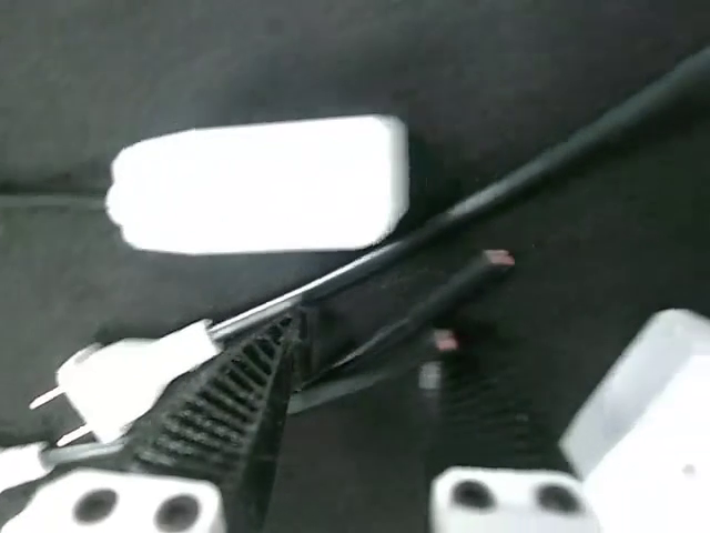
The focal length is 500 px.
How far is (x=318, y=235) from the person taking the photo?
0.084 metres

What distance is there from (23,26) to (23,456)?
120 millimetres

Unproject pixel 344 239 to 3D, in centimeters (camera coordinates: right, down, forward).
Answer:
(-0.1, -0.3, 8.5)

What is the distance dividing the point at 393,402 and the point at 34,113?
0.108 meters

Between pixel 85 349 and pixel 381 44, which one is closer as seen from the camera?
pixel 381 44

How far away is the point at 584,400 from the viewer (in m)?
0.117

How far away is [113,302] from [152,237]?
0.046 m

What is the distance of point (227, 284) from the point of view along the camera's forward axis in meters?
0.123

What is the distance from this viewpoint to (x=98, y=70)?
0.109 meters

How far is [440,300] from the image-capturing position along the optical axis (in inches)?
4.48

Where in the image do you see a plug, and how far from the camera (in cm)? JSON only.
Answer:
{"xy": [122, 378], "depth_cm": 12.8}

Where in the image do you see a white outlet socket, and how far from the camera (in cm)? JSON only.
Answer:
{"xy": [262, 183], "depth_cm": 8.4}

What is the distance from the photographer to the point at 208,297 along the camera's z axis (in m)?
0.125

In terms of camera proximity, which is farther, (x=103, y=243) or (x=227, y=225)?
(x=103, y=243)

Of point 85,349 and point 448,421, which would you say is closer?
point 448,421

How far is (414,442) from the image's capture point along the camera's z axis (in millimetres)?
129

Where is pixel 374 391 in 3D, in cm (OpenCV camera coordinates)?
(0.6, 3.3, 12.6)

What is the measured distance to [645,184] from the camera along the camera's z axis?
9.8 cm

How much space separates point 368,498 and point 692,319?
91 millimetres
